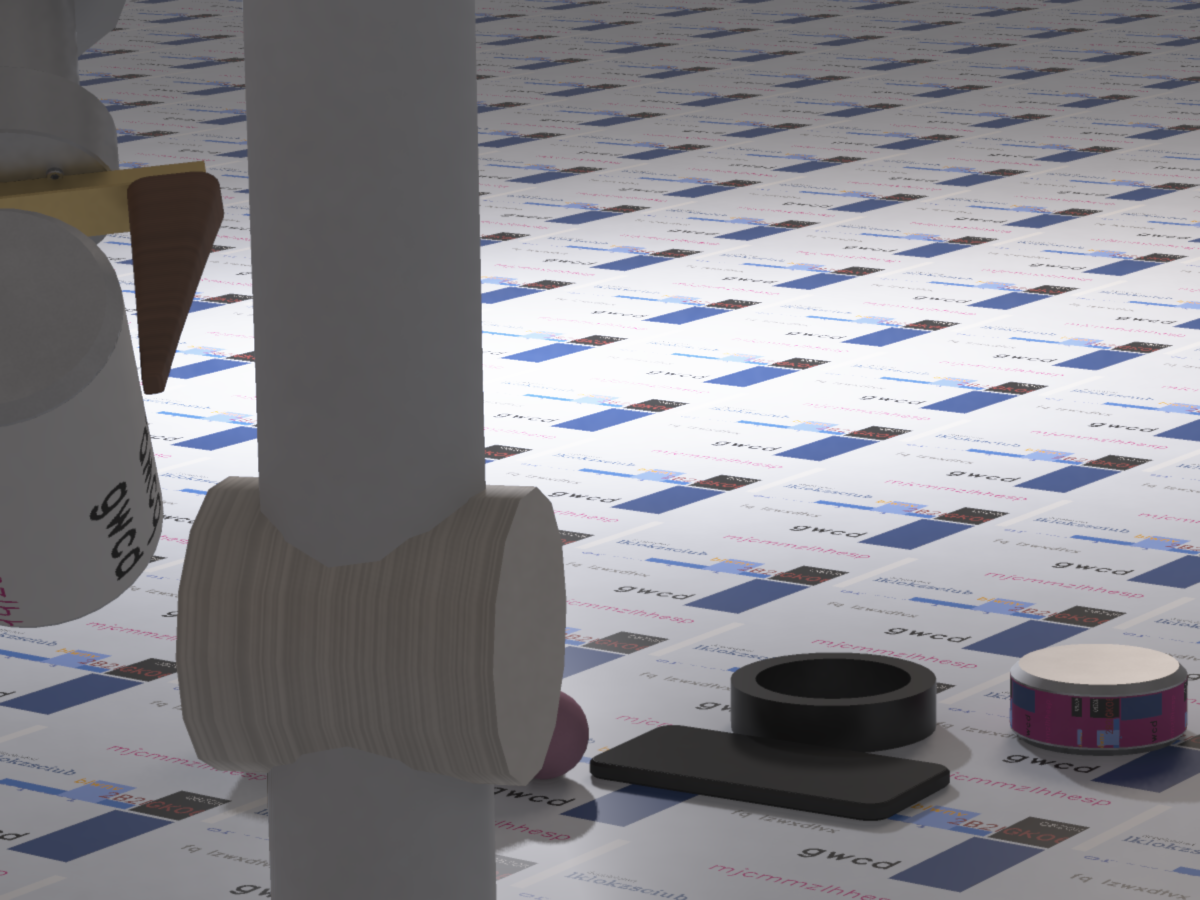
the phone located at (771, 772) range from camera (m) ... 1.97
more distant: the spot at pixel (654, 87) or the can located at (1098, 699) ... spot at pixel (654, 87)
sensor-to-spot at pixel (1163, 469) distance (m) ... 2.64
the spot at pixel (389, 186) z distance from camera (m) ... 1.50
